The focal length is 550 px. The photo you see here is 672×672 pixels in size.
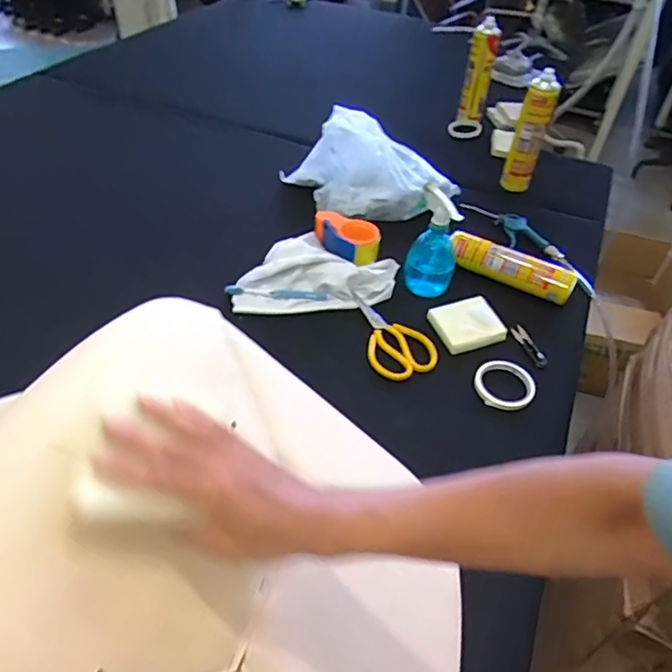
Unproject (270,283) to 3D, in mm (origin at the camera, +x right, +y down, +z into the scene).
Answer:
(-121, -98, 1014)

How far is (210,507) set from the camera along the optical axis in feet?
1.323

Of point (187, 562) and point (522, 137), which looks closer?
point (187, 562)

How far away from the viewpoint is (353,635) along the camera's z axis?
0.504 meters

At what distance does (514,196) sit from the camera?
1293mm

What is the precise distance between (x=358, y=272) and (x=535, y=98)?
0.563 meters

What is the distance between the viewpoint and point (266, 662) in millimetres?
443

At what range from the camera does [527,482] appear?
41.3 cm

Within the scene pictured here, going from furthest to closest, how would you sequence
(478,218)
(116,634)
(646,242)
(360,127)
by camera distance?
1. (646,242)
2. (478,218)
3. (360,127)
4. (116,634)

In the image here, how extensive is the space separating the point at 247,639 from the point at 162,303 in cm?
33.9

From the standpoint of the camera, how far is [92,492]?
0.380m

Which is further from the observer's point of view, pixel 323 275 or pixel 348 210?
pixel 348 210

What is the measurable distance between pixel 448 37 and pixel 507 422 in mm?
1746

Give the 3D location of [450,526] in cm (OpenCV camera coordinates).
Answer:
(8.7, 14.5, 41.9)

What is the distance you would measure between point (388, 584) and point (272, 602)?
0.404 ft

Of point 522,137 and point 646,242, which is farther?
point 646,242

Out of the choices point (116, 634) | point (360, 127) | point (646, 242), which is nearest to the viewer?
point (116, 634)

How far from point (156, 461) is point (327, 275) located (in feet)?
2.033

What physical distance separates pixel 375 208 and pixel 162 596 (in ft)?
3.055

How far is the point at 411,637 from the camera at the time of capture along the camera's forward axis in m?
0.535

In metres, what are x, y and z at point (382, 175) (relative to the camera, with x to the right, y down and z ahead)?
(0.097, -0.335, 1.149)

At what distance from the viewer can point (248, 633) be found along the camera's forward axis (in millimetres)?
448

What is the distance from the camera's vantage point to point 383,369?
886 mm
